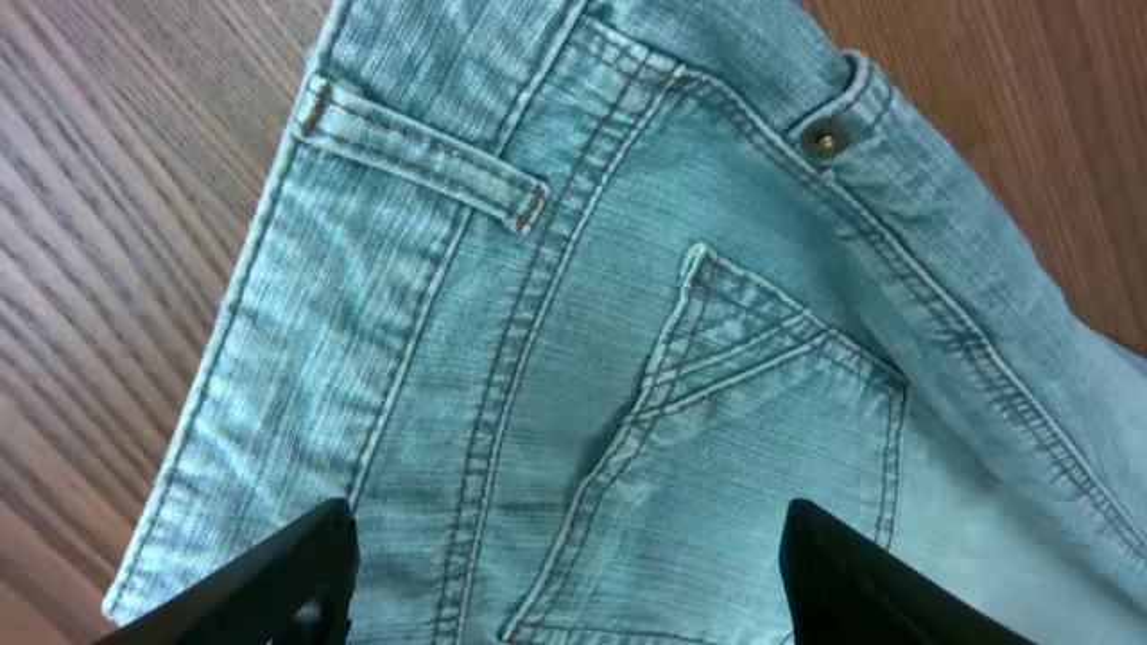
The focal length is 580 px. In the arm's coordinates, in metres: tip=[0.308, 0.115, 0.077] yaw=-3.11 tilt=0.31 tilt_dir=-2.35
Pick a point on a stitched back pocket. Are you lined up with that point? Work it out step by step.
Stitched back pocket: pixel (758, 427)
Where the gripper would land: (505, 362)
Offset right in the picture ≈ 0.085 m
Offset up in the picture ≈ -0.026 m
Picture right, in the arm's axes = (cos(yaw), sin(yaw)) = (cos(-3.11), sin(-3.11)) = (-1.000, -0.032)
Picture up, in the arm's axes = (-sin(yaw), cos(yaw)) = (0.032, -1.000)
Move = offset right * picture right + offset up * picture up = 0.085 * (-1.000, -0.032) + (-0.026) * (0.032, -1.000) = (-0.086, 0.023) m
New position = tip + move = (0.308, 0.115) + (-0.086, 0.023) = (0.222, 0.138) m
Length of the move = sqrt((-0.086)^2 + 0.023^2) = 0.089 m
Lined up (within 0.02 m)? 0.089 >= 0.02, so no
